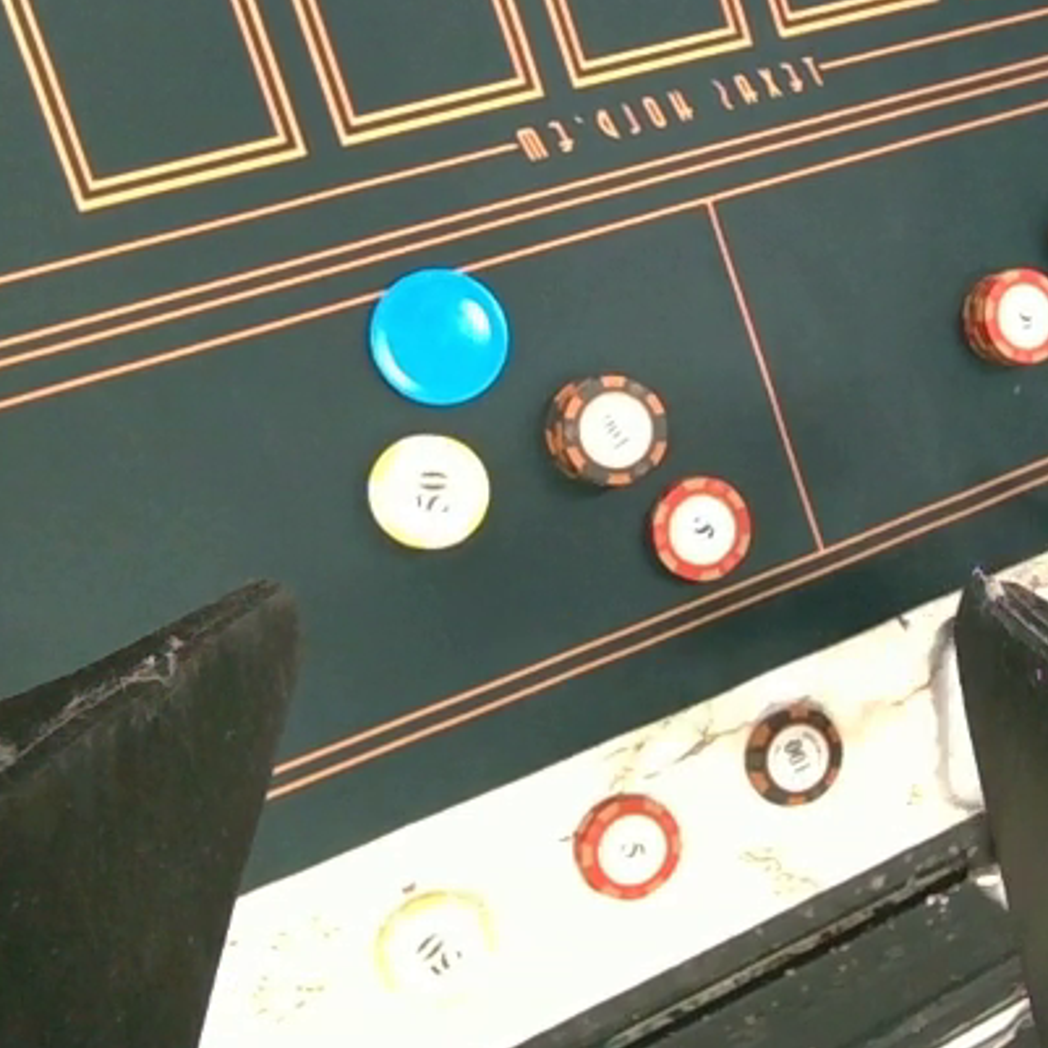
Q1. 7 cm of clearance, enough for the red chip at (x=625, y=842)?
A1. Yes.

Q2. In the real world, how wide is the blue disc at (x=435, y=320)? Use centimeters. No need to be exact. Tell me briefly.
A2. From the image, the width of the blue disc at (x=435, y=320) is estimated at 5 cm.

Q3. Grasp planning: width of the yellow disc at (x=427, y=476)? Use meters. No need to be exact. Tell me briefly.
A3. Measured across, the yellow disc at (x=427, y=476) comes to 0.04 m.

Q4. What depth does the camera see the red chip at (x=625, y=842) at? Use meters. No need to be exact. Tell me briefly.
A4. Relative to the camera, the red chip at (x=625, y=842) sits at a depth of 0.44 m.

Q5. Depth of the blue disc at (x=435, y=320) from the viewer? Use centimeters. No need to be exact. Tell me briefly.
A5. The blue disc at (x=435, y=320) is at a depth of 42 cm.

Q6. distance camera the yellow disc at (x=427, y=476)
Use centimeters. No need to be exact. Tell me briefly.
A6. The yellow disc at (x=427, y=476) is at a depth of 41 cm.

